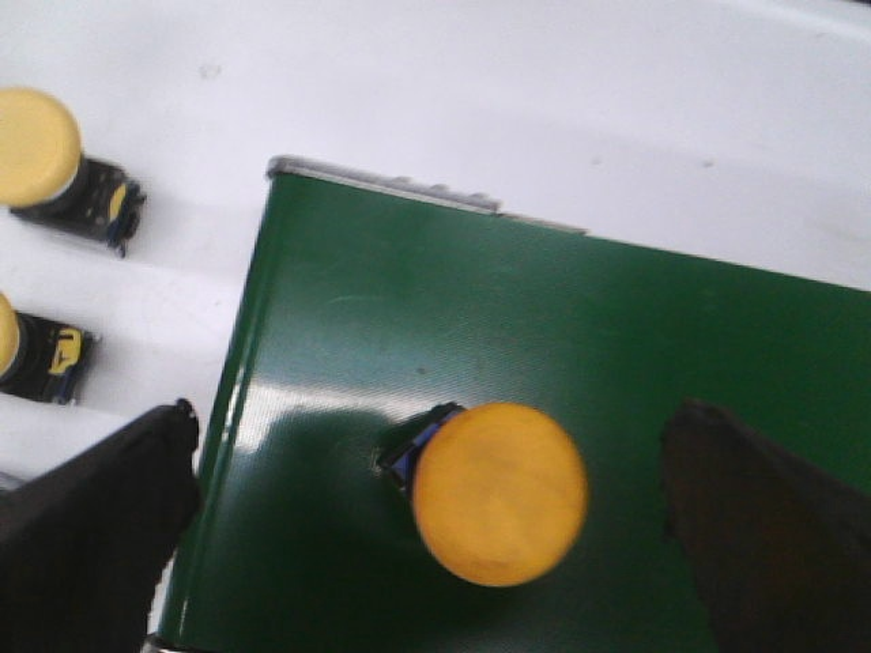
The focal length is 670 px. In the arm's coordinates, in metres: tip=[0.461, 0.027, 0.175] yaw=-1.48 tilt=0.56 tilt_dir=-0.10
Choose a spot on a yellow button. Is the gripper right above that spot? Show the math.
Yellow button: at (500, 493)
Spot straight below the gripper: (410, 474)
Error right in the picture ≈ 0.020 m
Error up in the picture ≈ -0.003 m
Picture right, in the arm's axes = (cos(yaw), sin(yaw)) = (cos(-1.48), sin(-1.48)) = (0.091, -0.996)
Picture up, in the arm's axes = (-sin(yaw), cos(yaw)) = (0.996, 0.091)
Move = error right × picture right + error up × picture up = 0.020 × (0.091, -0.996) + (-0.003) × (0.996, 0.091) = (-0.001, -0.020) m
Target = tip + move = (0.461, 0.027) + (-0.001, -0.020) = (0.460, 0.007) m
Distance to move = √((-0.001)² + (-0.020)²) = 0.02002 m
Lined up (within 0.02 m)? 0.02002 ≥ 0.02, so no
